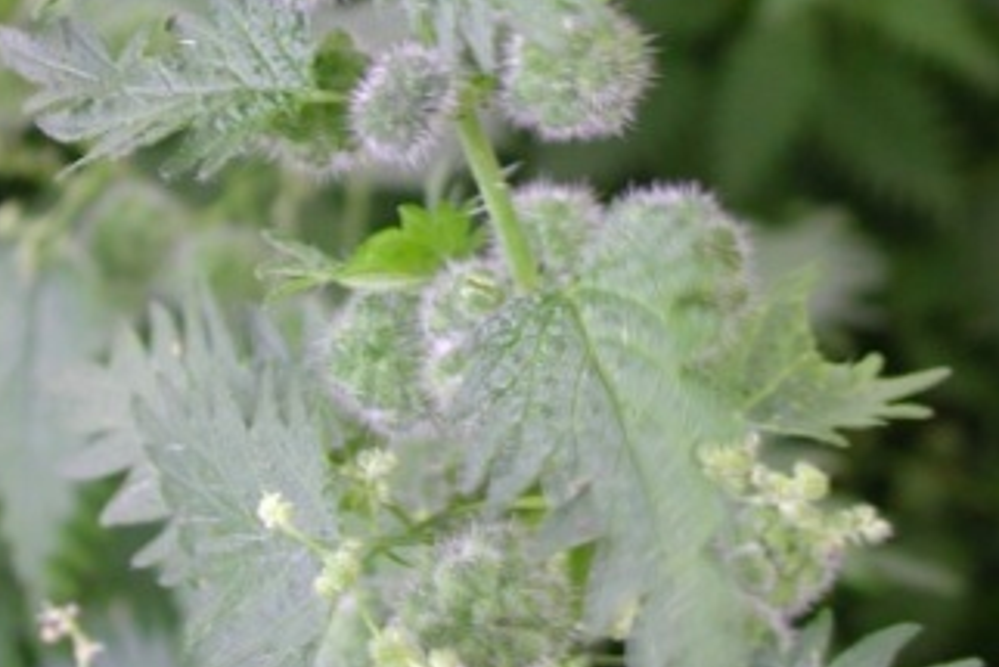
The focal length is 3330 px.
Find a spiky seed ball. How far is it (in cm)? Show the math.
Position in the image: (494, 609)
Opposite edges: (429, 559), (556, 659)
Apparent span = sqrt((556 - 429)**2 + (659 - 559)**2) = 162 px
True span ~ 1.0 cm
Depth = focal length * true span / apparent span = 3330 * 1.0 / 162 = 20.6 cm
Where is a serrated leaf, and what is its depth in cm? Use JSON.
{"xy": [649, 423], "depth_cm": 20.8}
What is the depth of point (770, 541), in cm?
22.3
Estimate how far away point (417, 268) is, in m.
0.23
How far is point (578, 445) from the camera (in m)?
0.21
